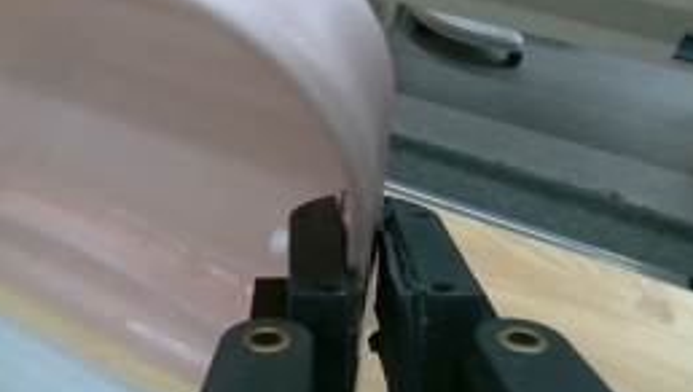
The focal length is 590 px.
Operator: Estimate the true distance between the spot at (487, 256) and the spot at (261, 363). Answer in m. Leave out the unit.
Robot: 0.39
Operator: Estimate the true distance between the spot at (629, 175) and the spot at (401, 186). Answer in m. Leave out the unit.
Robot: 0.61
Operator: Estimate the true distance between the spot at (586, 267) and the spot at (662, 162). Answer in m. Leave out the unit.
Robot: 1.35
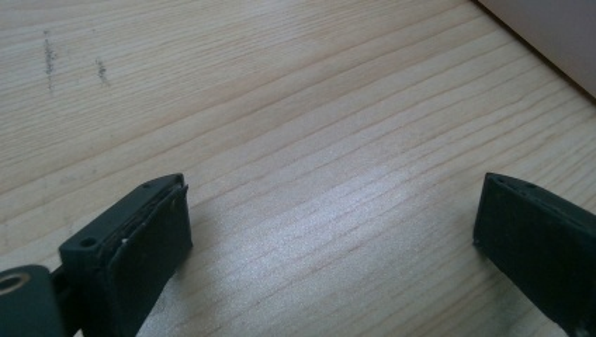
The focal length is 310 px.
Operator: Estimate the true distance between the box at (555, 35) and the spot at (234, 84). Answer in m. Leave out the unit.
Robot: 0.14
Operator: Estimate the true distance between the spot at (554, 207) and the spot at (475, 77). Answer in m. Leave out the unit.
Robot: 0.09
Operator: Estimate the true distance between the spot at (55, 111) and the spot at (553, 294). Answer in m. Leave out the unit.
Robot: 0.18
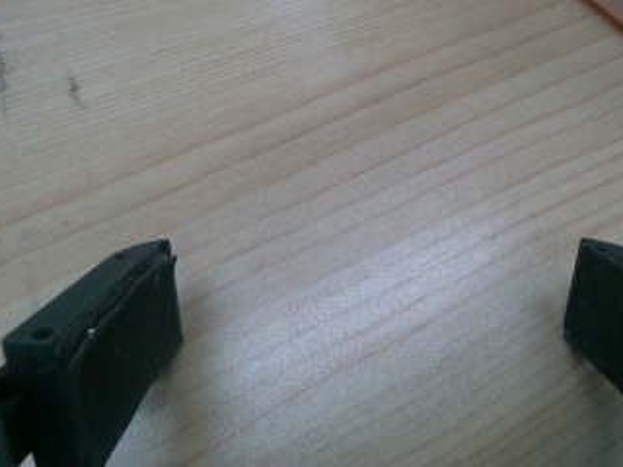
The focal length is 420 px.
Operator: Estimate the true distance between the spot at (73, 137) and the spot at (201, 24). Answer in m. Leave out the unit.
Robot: 0.06
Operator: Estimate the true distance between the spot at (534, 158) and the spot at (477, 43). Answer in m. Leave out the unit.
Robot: 0.05
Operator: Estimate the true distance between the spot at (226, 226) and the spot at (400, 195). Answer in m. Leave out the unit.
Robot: 0.05
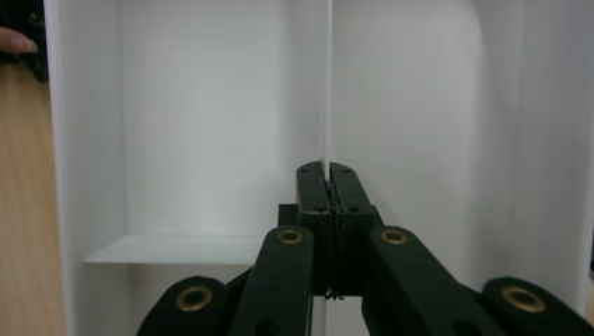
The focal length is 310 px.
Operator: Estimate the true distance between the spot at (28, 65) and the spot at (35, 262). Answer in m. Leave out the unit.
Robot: 0.21
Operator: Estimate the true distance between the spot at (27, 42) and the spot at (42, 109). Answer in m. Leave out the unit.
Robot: 0.09
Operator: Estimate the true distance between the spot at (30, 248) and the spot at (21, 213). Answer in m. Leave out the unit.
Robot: 0.04
